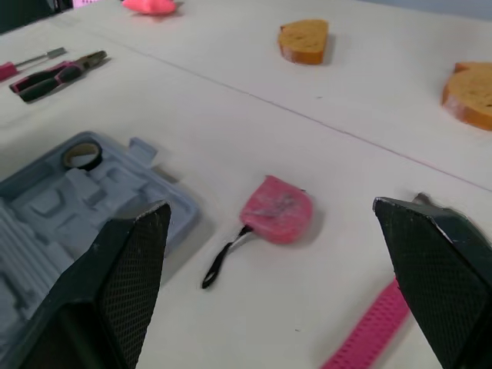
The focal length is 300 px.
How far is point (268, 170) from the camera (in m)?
0.319
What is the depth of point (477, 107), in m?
0.332
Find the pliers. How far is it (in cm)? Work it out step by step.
Pixel: (40, 84)
Endpoints: (17, 94), (104, 51)
Size in pixels = √((104 − 17)² + (94 − 51)²) = 97 px
Physical size ≈ 15.3 cm
Distance = focal length × physical size ÷ size in pixels = 300 × 15.3 ÷ 97 = 47.3 cm
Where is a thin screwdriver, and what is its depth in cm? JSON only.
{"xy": [9, 69], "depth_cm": 50.5}
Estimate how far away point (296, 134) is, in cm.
35.6
